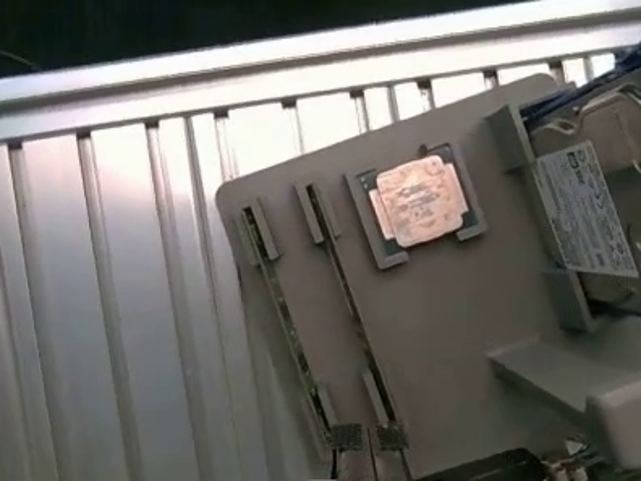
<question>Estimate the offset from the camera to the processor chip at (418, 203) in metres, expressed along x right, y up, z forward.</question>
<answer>[0.053, 0.014, 0.350]</answer>
